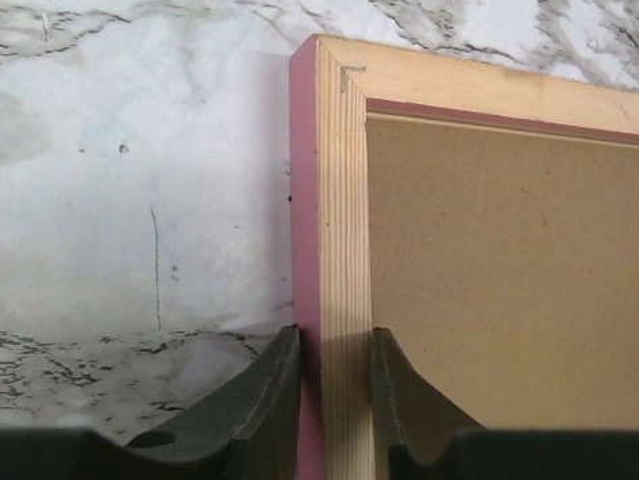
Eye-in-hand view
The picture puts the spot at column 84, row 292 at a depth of 134 millimeters.
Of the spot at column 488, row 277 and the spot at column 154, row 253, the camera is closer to the spot at column 154, row 253.
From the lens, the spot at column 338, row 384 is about 138 millimeters away.
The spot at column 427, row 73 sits 150 millimeters from the camera.
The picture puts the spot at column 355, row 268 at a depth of 140 millimeters.
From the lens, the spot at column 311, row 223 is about 140 millimeters away.
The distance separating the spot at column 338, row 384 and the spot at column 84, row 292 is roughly 68 millimeters.
